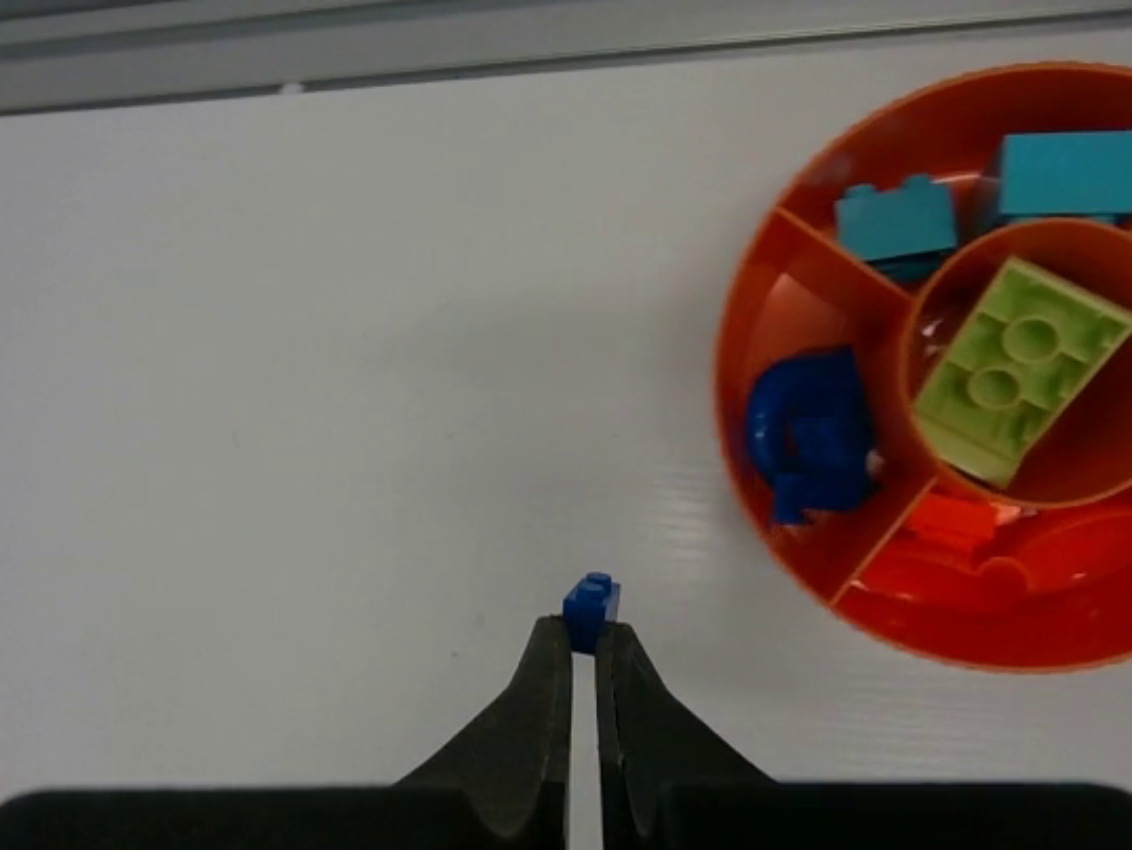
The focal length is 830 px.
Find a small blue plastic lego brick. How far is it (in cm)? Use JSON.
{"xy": [593, 602], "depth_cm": 14.1}
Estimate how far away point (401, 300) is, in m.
0.334
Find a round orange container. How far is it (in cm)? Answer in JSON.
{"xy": [1118, 559], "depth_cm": 23.9}
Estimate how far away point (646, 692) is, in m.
0.104
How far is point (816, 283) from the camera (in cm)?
25.6
